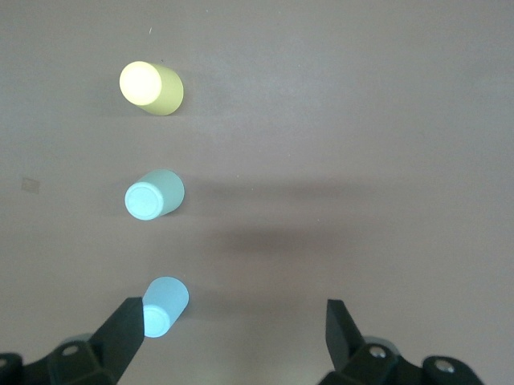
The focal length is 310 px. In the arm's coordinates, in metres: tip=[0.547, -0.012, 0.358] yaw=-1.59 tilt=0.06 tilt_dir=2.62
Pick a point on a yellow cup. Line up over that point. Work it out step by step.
Yellow cup: pixel (150, 86)
Spot straight below the gripper: (256, 194)
Gap right in the image ~ -0.133 m
Gap up in the image ~ 0.159 m
Image right, in the arm's axes = (cos(yaw), sin(yaw)) = (cos(-1.59), sin(-1.59)) = (-0.019, -1.000)
Image up, in the arm's axes = (-sin(yaw), cos(yaw)) = (1.000, -0.019)
Move = gap right * image right + gap up * image up = -0.133 * (-0.019, -1.000) + 0.159 * (1.000, -0.019) = (0.162, 0.130) m
Target = tip + move = (0.547, -0.012) + (0.162, 0.130) = (0.709, 0.118) m
Length of the move = sqrt(0.162**2 + 0.130**2) = 0.208 m
Lined up already (within 0.02 m)? 0.208 >= 0.02, so no
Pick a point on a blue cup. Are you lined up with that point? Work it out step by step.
Blue cup: pixel (157, 192)
Spot straight below the gripper: (256, 194)
Gap right in the image ~ -0.135 m
Gap up in the image ~ 0.017 m
Image right, in the arm's axes = (cos(yaw), sin(yaw)) = (cos(-1.59), sin(-1.59)) = (-0.019, -1.000)
Image up, in the arm's axes = (-sin(yaw), cos(yaw)) = (1.000, -0.019)
Move = gap right * image right + gap up * image up = -0.135 * (-0.019, -1.000) + 0.017 * (1.000, -0.019) = (0.020, 0.135) m
Target = tip + move = (0.547, -0.012) + (0.020, 0.135) = (0.567, 0.123) m
Length of the move = sqrt(0.020**2 + 0.135**2) = 0.136 m
Lined up (within 0.02 m)? 0.136 >= 0.02, so no
